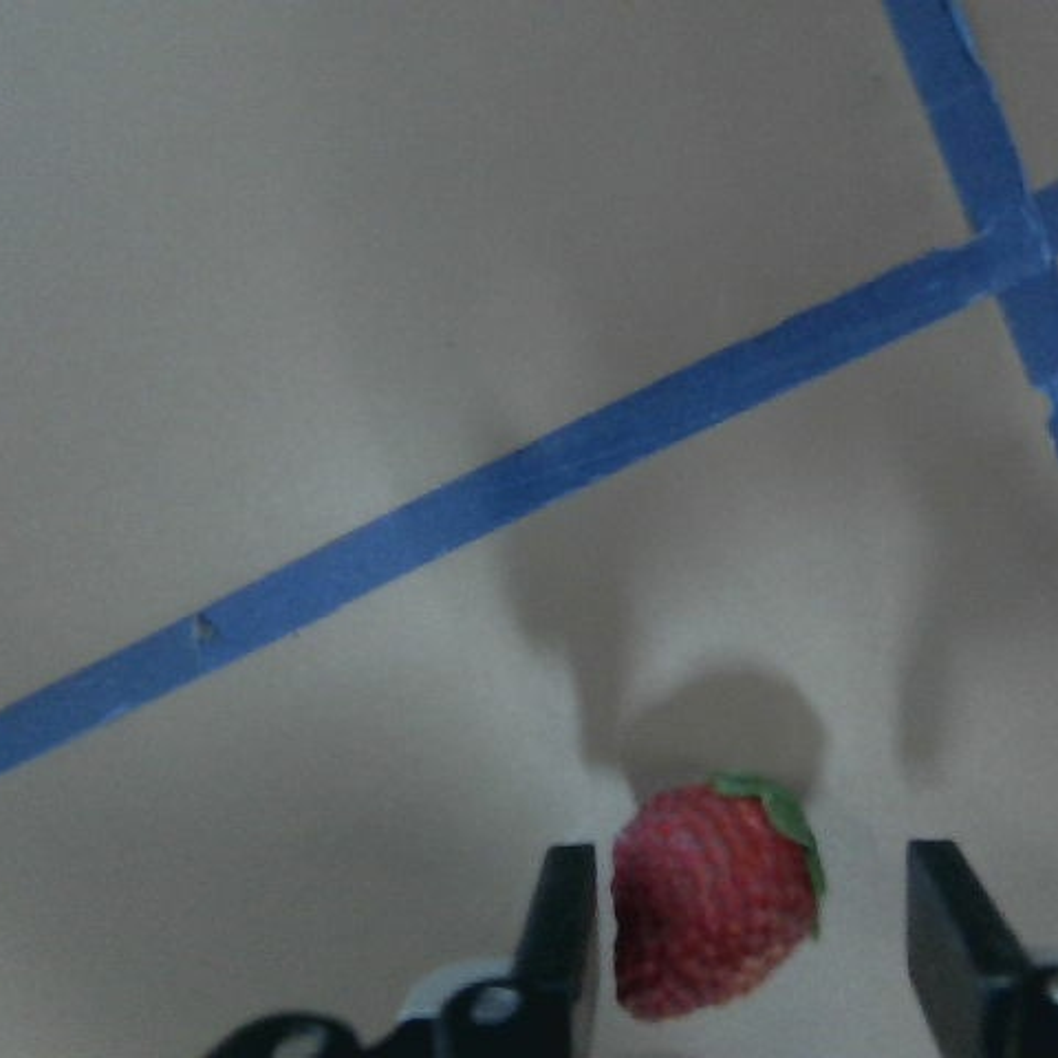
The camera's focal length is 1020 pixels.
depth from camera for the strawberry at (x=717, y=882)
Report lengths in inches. 6.1 inches.
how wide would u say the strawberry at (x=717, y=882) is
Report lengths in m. 0.034 metres.
